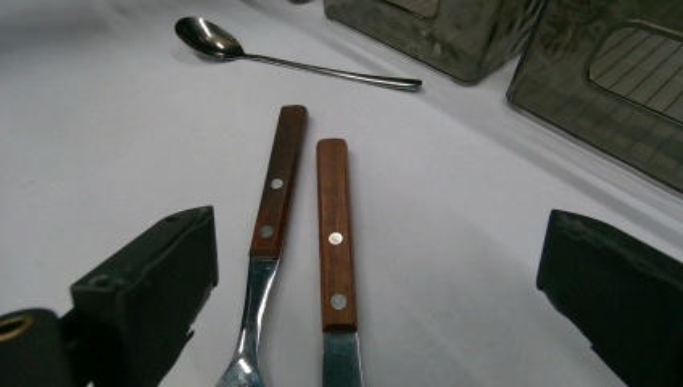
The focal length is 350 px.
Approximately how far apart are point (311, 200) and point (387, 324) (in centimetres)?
6.8

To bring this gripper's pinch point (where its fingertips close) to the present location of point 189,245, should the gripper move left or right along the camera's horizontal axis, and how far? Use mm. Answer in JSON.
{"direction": "left", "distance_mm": 40}

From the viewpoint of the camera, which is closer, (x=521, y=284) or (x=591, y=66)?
(x=521, y=284)

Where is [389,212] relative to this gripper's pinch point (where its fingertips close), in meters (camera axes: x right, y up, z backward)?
(0.013, -0.002, -0.052)

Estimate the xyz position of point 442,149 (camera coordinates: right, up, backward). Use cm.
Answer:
(5.4, 2.4, -18.8)

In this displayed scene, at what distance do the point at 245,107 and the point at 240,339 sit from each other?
0.144 m

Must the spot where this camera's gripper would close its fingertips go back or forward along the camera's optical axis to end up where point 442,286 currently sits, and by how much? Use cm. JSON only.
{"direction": "forward", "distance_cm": 2.7}

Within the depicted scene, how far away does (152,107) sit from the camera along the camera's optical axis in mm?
225

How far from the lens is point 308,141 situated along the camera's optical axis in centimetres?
19.8

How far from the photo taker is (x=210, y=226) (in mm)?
81

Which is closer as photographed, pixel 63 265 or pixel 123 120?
pixel 63 265

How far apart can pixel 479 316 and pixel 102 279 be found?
4.81 inches

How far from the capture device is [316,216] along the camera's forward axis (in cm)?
16.5

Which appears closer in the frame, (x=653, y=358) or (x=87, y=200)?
(x=653, y=358)

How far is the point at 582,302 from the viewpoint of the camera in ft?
0.241

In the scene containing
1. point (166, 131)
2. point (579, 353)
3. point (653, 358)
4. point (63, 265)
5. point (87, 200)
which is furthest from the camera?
point (166, 131)

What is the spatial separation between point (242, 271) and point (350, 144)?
8.9 centimetres

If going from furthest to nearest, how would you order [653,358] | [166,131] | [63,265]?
[166,131]
[63,265]
[653,358]

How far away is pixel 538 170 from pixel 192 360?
0.176 m

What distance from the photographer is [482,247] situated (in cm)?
15.0

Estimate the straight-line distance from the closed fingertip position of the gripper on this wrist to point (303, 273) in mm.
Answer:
50

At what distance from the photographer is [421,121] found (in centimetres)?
20.4

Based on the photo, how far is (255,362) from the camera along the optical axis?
12.3cm

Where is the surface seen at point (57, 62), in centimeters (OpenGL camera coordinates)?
(-21.8, 10.1, -26.7)

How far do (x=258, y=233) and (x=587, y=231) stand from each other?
11.7cm

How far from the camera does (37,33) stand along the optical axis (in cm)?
30.0

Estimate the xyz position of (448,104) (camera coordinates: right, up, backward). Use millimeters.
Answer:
(65, 54, -212)
